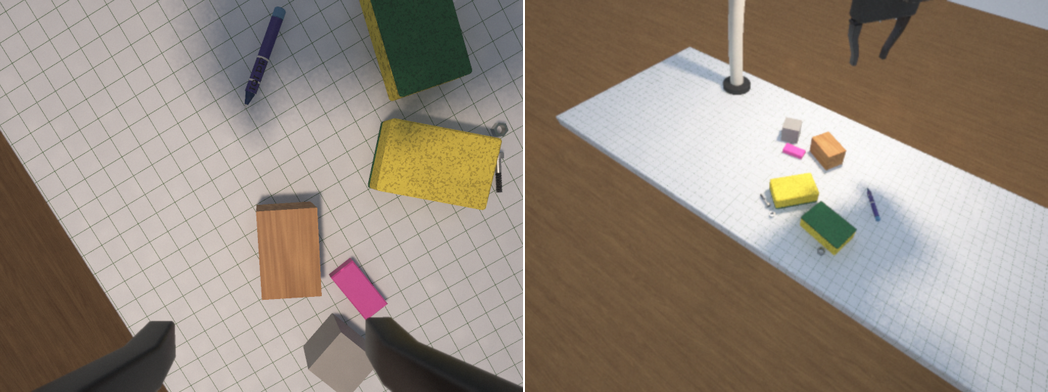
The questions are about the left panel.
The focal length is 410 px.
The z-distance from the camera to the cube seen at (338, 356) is 0.385 m.
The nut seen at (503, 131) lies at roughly 0.408 m from the camera.
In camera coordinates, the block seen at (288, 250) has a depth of 0.372 m.
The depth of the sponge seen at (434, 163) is 0.379 m.
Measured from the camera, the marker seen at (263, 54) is 0.392 m away.
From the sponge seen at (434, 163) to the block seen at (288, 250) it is 0.158 m.
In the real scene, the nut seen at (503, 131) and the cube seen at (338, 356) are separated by 0.275 m, point to point.
